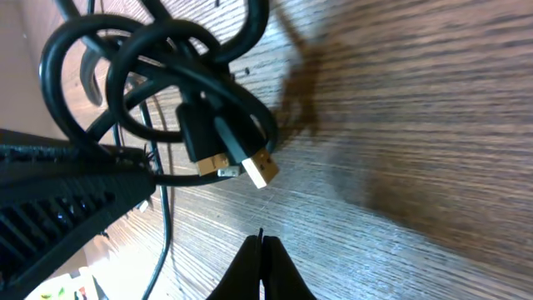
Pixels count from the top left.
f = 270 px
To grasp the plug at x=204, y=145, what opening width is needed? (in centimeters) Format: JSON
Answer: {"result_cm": 1.1}
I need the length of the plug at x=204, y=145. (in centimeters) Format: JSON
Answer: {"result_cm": 2.5}
